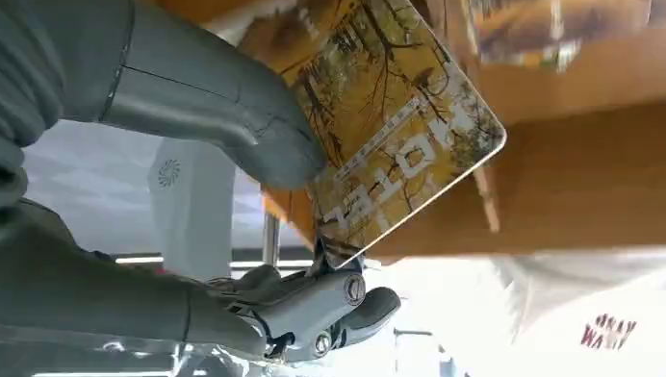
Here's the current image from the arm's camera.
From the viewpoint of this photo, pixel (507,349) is 0.65 metres away.
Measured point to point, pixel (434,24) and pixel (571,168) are 0.10 metres apart.
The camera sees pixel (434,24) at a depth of 0.12 metres.
